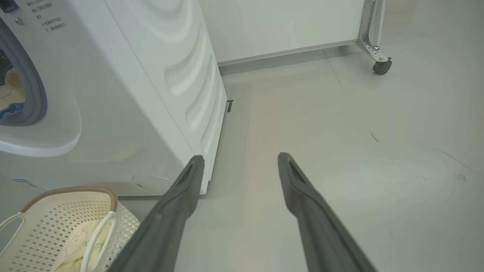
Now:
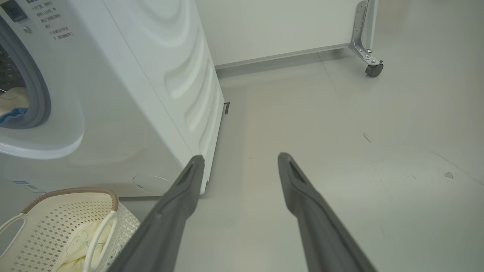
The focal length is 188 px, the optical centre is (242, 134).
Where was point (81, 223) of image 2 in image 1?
[80, 222]
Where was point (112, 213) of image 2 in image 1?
[111, 213]
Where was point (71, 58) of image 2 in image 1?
[65, 52]
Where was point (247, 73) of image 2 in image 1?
[251, 71]
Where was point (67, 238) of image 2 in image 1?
[67, 237]
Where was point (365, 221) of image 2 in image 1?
[373, 225]
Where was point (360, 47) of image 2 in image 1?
[368, 43]
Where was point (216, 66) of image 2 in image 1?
[219, 63]
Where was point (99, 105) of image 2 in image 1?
[95, 102]
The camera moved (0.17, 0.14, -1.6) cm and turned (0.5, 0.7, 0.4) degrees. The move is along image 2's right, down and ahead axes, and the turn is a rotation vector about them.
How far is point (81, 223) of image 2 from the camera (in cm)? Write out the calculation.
In image 1: (80, 222)
Lens distortion: too large to triangulate
Depth ~ 50.5 cm
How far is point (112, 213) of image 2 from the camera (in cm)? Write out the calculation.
In image 1: (111, 213)
Lens distortion: small
With the camera's turn undone = (111, 213) rotated by (-0.5, -0.7, -0.4) degrees = (108, 217)
Disparity in x = 108 - 112 = -4 px, too small to triangulate
Depth ~ 35.7 cm
